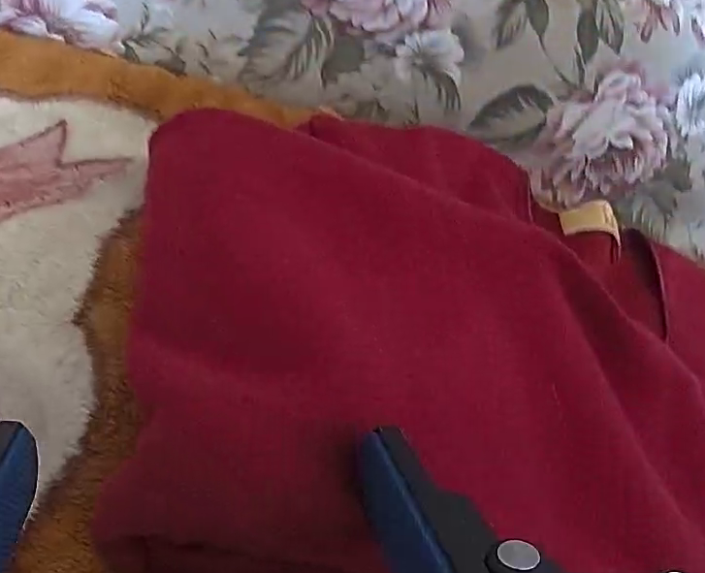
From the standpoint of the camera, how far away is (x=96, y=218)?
7.27 inches

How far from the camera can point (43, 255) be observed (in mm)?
166

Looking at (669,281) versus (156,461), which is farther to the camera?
(669,281)

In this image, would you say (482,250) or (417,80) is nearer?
(482,250)

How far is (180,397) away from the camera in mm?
118

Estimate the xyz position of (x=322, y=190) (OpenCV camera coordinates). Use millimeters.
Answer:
(-8, -27, 170)

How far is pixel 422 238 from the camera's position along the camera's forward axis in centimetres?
17.6

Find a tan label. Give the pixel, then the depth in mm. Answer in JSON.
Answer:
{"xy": [587, 219], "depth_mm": 279}

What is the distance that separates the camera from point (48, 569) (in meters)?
0.116

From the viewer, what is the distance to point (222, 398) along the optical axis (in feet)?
0.394

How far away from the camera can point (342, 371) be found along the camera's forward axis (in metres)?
0.134

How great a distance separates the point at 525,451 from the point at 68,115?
204 millimetres

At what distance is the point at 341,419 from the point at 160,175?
88 mm

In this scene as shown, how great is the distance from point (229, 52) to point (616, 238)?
0.675ft

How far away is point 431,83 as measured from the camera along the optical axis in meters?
0.267

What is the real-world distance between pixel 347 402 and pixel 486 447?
3.9 cm

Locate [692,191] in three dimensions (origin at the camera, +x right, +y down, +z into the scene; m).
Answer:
(0.204, -0.054, 0.308)

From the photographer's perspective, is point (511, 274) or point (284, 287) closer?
point (284, 287)
